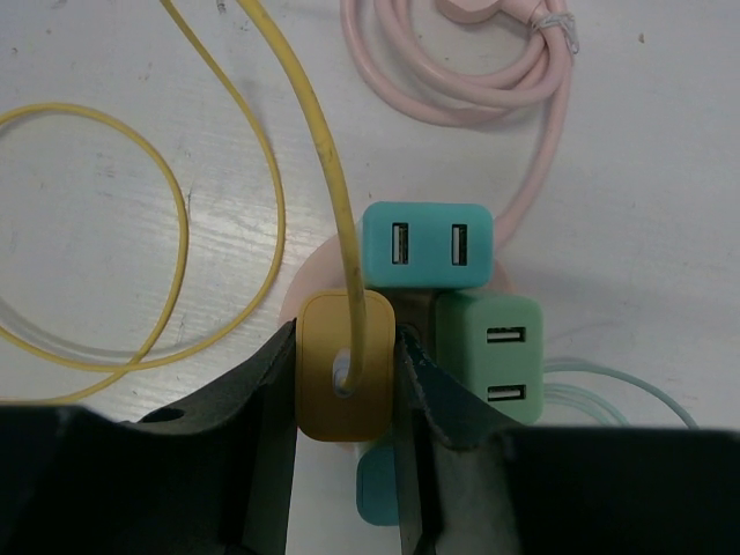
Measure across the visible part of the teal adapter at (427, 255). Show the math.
Actual size ≈ 2.5 cm
Edges: (427, 202), (427, 287)
Apparent size = 287 - 202 = 85 px
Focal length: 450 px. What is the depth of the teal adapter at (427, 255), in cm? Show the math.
Distance = focal length × actual size / apparent size = 450 × 2.5 / 85 = 13.2 cm
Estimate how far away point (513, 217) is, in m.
0.212
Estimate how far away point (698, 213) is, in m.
0.220
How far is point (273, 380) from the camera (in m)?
0.101
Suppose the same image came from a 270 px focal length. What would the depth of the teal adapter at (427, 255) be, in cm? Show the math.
Distance = focal length × actual size / apparent size = 270 × 2.5 / 85 = 7.9 cm
